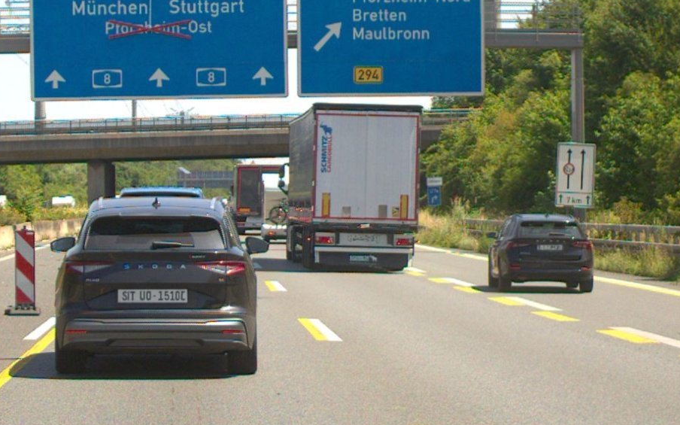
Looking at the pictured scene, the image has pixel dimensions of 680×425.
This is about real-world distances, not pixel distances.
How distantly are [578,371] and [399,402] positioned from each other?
443 cm

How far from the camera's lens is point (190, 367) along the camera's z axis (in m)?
24.0

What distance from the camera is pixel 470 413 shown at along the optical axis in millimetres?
19021

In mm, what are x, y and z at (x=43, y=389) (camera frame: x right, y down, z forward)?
(-2422, 1432, 20967)

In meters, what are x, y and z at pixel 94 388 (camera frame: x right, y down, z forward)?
(-2.02, 1.44, 21.13)

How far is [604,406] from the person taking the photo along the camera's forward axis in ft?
66.0

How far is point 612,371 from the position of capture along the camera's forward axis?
24.1 metres

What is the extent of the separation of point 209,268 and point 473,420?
4353 millimetres

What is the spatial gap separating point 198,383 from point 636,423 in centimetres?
465

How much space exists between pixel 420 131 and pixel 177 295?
3938 centimetres

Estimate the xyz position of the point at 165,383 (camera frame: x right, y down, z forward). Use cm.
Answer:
(-148, 143, 2178)

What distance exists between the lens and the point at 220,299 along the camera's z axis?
2205 centimetres

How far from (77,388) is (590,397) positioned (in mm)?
4194

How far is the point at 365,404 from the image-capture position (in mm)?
19757

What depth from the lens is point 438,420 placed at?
1821 cm

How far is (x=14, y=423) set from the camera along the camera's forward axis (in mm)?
17725

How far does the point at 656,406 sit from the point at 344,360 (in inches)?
234

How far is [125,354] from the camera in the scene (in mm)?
22461
